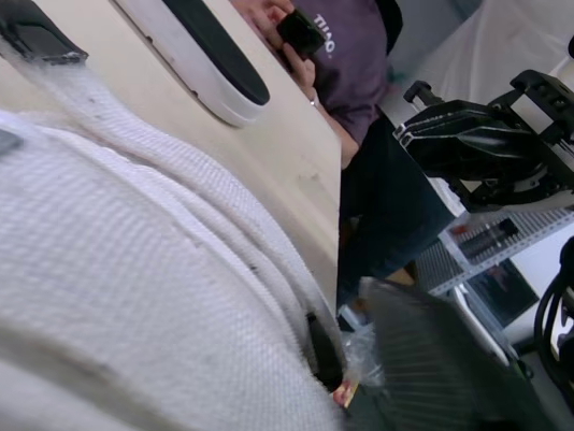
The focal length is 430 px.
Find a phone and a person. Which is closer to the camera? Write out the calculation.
Phone: at (300, 32), depth ≈ 76.0 cm
Person: at (338, 55), depth ≈ 94.8 cm
Depths: 76.0 < 94.8
Closer: phone
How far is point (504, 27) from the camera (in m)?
0.849
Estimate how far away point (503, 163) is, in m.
0.194
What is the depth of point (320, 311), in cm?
10.5
